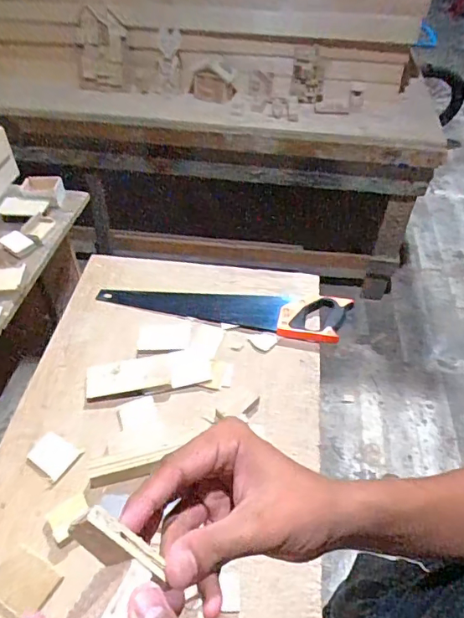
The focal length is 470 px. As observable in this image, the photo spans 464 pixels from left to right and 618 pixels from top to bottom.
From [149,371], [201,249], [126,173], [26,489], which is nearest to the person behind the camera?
[26,489]

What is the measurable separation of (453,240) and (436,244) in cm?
10.6

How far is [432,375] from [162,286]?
4.035 ft

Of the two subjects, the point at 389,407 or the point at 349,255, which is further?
the point at 349,255

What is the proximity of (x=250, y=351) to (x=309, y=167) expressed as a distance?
880mm

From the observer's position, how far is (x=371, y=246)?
1889mm

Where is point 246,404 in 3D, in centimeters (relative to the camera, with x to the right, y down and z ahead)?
(2.5, 16.5, 81.6)

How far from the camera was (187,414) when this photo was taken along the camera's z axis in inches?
31.60

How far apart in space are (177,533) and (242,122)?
56.90 inches

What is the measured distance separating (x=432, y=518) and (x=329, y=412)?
4.553ft

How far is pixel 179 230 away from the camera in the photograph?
77.26 inches

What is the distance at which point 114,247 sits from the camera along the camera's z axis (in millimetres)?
1967

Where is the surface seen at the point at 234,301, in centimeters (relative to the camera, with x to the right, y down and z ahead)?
(0.6, -1.7, 99.9)

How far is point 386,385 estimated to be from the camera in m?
1.750

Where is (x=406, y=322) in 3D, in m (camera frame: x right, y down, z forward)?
(0.714, 0.056, 1.938)

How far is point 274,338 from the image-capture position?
3.011 ft

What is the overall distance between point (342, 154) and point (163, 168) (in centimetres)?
61.6

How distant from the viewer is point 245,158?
157.7cm

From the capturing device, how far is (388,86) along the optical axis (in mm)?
1659

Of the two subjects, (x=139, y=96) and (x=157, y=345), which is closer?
(x=157, y=345)

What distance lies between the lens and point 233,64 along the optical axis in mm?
1477

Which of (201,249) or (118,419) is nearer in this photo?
(118,419)

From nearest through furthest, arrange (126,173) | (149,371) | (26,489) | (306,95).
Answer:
(26,489), (149,371), (306,95), (126,173)
